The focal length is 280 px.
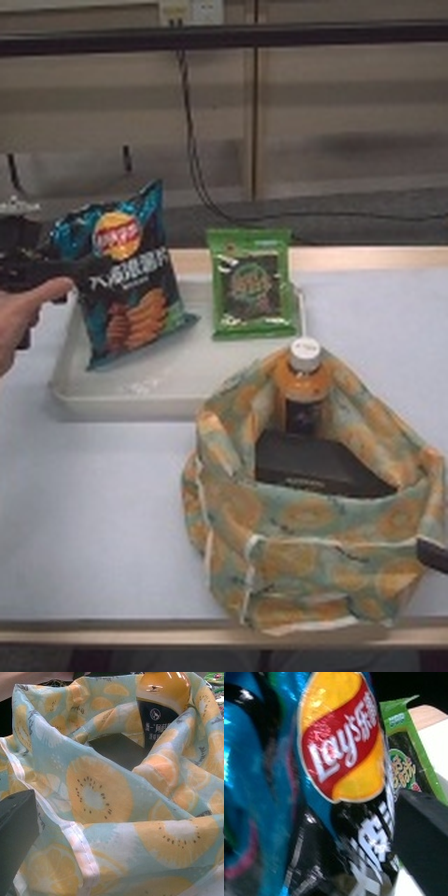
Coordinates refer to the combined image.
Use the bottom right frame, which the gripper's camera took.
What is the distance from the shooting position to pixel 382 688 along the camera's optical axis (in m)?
1.573

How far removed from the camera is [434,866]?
0.081m

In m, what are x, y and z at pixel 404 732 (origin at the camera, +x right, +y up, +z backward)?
(0.072, 0.056, -0.326)

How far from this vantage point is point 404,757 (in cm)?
31.8

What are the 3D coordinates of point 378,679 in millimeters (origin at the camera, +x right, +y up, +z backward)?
(213, 551, -1561)

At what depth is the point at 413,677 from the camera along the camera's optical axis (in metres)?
1.452

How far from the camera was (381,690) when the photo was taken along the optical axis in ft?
5.178

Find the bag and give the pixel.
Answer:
(287,791)

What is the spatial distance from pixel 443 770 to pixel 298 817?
1.296ft

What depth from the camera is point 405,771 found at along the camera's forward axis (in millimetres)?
315

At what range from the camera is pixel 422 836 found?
0.085 m

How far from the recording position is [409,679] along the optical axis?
4.807 ft
